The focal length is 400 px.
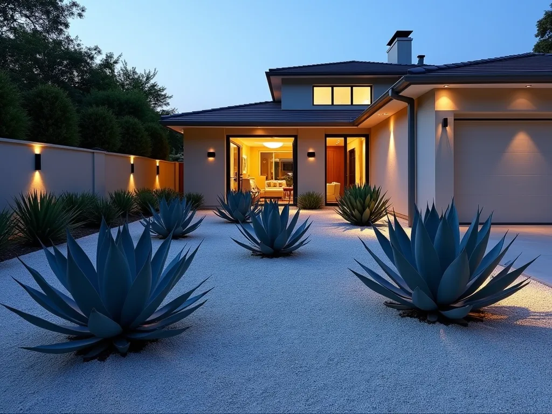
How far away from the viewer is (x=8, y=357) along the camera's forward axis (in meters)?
2.39

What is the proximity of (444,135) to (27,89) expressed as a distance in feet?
64.6

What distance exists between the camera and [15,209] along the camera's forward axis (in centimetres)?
671

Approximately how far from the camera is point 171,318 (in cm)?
251

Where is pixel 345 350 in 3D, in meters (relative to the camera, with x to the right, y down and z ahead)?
(0.43, 0.89, 2.48)

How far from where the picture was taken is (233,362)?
2.32m

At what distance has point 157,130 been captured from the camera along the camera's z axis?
17.6 metres

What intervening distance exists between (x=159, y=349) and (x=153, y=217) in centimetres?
457

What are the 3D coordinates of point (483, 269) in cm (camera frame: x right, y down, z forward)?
(150, 45, 288)

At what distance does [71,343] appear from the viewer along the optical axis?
2.28 meters

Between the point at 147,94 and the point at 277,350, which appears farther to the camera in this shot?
the point at 147,94

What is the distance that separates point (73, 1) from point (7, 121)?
2023 centimetres

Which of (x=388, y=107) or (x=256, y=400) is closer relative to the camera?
(x=256, y=400)

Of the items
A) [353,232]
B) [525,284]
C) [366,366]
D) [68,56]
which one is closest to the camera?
[366,366]

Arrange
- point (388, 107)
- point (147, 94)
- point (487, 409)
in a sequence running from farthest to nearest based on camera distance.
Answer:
point (147, 94), point (388, 107), point (487, 409)

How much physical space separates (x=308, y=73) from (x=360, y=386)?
1345cm

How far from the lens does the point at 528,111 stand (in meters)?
7.90

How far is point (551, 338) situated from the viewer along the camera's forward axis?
2.65 meters

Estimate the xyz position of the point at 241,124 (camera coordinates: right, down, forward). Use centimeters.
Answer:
(-109, -259, 1257)

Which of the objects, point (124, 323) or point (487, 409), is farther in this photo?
point (124, 323)

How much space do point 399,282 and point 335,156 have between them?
1552 centimetres

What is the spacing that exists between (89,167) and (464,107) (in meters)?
8.78

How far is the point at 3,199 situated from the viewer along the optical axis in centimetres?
672
